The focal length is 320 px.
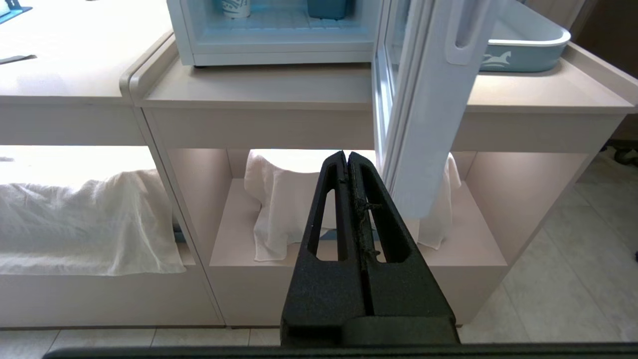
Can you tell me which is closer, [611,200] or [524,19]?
[524,19]

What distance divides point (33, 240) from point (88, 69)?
0.568 metres

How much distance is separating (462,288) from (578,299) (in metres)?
0.664

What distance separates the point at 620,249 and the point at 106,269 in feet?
6.498

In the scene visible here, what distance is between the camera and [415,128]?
255mm

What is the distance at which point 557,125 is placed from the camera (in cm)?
56.9

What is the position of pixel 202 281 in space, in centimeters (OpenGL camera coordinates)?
(-32.7, -28.4, -90.8)

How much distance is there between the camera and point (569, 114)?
553mm

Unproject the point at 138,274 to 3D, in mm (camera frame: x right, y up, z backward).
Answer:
(-489, -254, -875)

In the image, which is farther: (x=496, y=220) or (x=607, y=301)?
(x=607, y=301)

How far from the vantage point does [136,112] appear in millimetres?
540

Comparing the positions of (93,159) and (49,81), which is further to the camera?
(93,159)

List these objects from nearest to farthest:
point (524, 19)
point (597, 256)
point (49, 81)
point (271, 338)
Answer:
point (49, 81)
point (524, 19)
point (271, 338)
point (597, 256)

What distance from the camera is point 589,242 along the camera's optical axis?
144.3cm

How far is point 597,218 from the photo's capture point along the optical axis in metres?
1.542

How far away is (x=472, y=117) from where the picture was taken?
1.802 feet

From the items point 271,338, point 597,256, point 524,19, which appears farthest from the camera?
point 597,256

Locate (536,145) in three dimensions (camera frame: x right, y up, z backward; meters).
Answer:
(0.404, 0.064, -0.600)

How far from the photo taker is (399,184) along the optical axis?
0.291 metres

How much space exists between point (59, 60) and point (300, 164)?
0.516 metres

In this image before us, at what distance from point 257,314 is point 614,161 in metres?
2.101

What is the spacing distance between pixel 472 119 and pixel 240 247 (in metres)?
0.660

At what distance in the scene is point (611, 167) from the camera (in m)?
1.791
